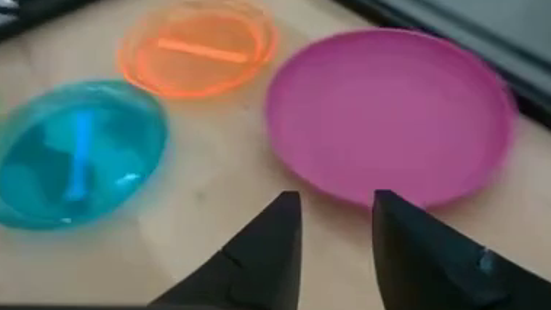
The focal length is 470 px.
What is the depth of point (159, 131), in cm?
39.5
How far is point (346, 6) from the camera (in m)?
0.51
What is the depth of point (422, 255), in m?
0.07
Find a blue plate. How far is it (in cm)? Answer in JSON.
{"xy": [69, 156], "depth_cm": 38.6}
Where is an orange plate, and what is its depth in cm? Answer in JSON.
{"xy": [196, 50], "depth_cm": 47.4}
